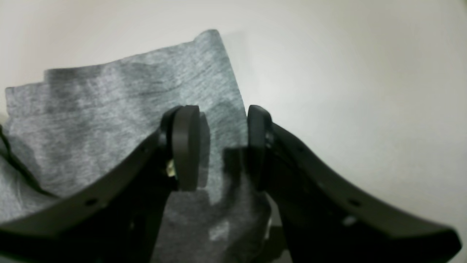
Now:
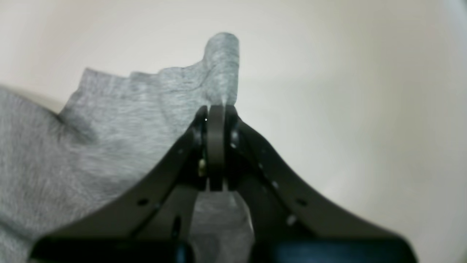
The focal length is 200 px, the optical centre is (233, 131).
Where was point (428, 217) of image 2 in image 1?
out of view
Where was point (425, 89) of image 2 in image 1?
out of view
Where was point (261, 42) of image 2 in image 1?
out of view
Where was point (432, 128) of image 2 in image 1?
out of view
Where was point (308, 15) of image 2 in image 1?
out of view
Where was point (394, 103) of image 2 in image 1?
out of view
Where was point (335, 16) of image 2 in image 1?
out of view
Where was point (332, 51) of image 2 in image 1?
out of view
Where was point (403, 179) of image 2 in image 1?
out of view
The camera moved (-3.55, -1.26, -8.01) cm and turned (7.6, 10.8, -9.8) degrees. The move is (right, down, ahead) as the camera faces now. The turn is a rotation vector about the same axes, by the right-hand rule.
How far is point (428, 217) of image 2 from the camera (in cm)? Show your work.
In image 1: out of view, so can't triangulate
Depth by eye: about 19.1 cm
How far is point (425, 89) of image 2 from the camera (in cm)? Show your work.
In image 1: out of view, so can't triangulate
Depth by eye: about 21.4 cm
